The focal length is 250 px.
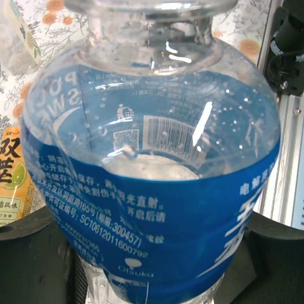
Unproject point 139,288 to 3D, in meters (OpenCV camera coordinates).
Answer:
(-0.004, 0.039, 0.071)

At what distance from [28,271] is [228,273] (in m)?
0.064

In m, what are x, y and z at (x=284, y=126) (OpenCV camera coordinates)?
(0.219, -0.043, 0.415)

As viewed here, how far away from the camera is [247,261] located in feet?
0.244

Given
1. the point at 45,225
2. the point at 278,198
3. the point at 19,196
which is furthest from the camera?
the point at 278,198

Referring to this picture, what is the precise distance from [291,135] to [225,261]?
1.297ft

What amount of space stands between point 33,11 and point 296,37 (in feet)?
1.662

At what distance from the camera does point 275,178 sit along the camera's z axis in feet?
1.254

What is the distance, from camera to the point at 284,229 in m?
0.075

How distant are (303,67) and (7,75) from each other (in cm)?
54.0

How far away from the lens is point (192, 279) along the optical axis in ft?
0.235

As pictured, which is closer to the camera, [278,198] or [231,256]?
[231,256]

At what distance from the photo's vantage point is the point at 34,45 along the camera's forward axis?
432 millimetres

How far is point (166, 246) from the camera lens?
0.061m

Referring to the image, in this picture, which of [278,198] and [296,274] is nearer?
[296,274]

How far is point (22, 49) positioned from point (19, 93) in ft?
0.253

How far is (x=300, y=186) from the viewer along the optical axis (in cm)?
37.8

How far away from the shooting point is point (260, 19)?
0.498 metres

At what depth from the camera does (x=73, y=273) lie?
0.095 m

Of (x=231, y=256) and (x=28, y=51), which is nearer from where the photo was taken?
(x=231, y=256)

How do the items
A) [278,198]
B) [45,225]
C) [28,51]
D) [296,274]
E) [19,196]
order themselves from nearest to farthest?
[296,274]
[45,225]
[19,196]
[278,198]
[28,51]

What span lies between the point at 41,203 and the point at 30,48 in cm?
26.2

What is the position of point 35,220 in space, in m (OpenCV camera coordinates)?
(-0.039, 0.023, 0.081)
